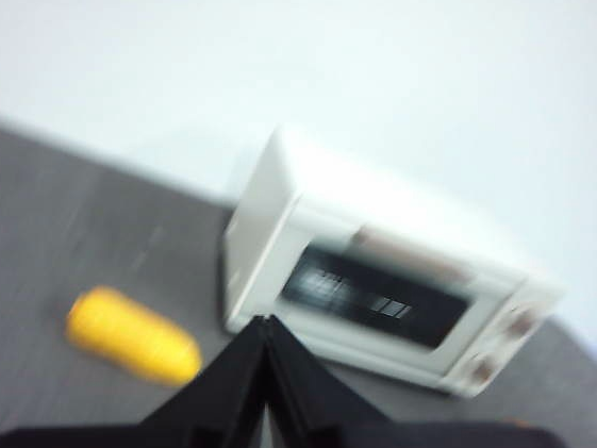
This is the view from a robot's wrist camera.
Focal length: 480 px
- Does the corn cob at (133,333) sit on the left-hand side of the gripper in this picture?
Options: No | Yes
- Yes
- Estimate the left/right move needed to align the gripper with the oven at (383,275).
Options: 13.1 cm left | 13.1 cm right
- 13.1 cm right
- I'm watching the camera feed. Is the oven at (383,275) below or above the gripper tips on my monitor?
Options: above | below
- above
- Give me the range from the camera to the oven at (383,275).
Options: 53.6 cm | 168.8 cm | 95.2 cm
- 53.6 cm
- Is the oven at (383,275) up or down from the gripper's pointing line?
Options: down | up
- down
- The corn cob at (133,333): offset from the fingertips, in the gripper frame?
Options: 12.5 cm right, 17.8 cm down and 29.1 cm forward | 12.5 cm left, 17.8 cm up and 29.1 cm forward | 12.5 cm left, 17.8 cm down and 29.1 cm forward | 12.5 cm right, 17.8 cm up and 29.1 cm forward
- 12.5 cm left, 17.8 cm down and 29.1 cm forward
